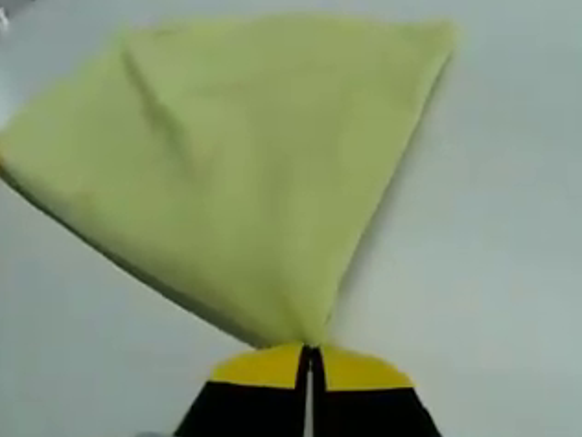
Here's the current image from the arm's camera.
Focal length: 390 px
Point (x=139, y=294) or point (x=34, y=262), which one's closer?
point (x=139, y=294)
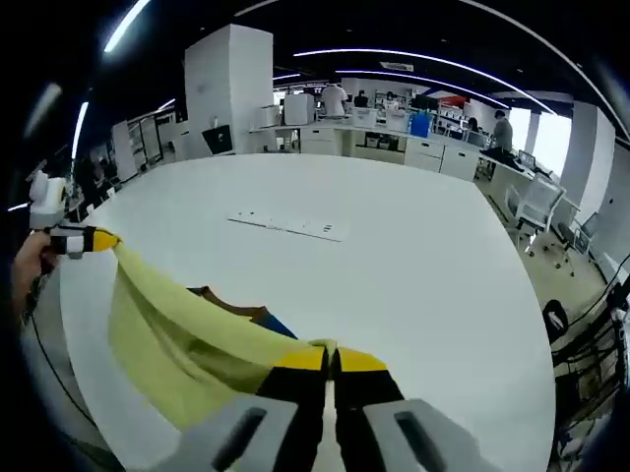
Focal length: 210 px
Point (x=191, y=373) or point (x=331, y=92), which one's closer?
point (x=191, y=373)
